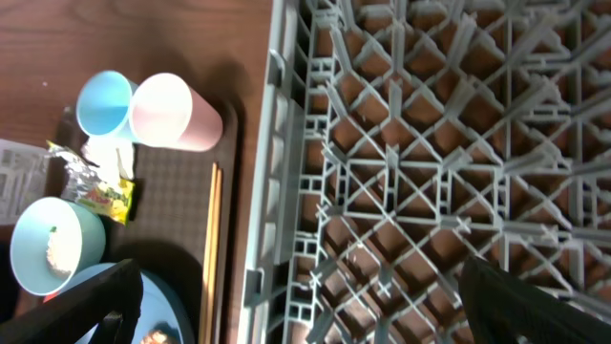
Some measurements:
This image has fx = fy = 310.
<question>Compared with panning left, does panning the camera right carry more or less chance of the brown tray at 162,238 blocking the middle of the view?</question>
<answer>less</answer>
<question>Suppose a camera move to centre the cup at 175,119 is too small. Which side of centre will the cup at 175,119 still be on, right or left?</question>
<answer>left</answer>
